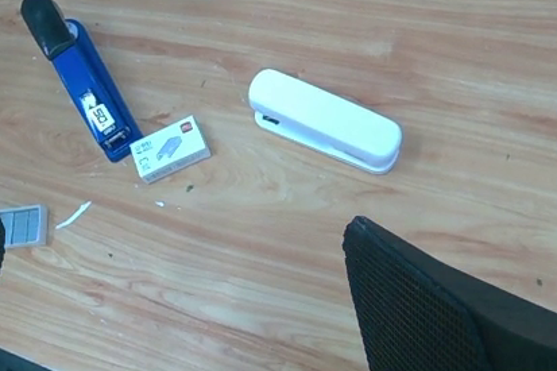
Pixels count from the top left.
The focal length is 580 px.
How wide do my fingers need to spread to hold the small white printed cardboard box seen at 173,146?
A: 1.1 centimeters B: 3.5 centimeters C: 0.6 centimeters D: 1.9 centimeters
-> B
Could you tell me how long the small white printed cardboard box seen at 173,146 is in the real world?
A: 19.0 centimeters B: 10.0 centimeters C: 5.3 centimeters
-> C
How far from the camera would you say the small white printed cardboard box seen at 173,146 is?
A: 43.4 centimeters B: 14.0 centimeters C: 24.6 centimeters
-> A
